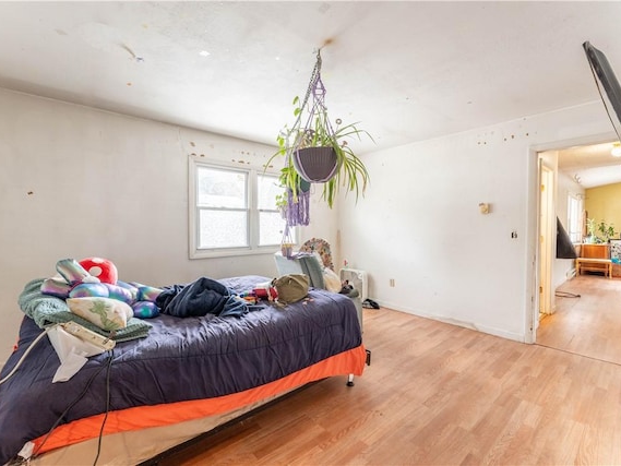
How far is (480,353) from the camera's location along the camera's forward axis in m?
2.93

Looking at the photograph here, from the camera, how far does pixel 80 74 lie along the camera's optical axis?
218cm

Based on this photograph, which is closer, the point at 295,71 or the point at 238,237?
the point at 295,71

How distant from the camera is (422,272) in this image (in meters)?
4.05

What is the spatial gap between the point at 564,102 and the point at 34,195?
488 cm

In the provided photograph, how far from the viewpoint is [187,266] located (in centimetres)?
340

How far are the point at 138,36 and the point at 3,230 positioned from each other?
2.05m

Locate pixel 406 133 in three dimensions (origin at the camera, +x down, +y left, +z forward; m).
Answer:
(-1.24, -1.20, 3.71)

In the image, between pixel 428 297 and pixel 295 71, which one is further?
pixel 428 297

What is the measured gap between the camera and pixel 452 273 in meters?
3.76

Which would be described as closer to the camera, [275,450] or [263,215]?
[275,450]

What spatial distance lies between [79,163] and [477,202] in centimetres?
426

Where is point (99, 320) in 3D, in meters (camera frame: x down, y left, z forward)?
(0.44, 1.06, 1.44)

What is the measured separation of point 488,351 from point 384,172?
2649 millimetres

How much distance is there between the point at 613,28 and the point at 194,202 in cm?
367

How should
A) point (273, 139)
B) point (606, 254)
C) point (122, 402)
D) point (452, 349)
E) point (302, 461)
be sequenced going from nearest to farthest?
1. point (122, 402)
2. point (302, 461)
3. point (452, 349)
4. point (273, 139)
5. point (606, 254)

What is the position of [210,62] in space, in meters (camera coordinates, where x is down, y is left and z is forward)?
(-1.20, 0.71, 2.04)

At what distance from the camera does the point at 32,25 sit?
5.37ft

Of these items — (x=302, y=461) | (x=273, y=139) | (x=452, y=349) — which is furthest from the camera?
(x=273, y=139)

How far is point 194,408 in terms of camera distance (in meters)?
1.45

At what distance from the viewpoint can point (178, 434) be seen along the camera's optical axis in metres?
1.43

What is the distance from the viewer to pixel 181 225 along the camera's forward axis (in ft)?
11.0

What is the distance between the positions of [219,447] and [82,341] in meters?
0.98
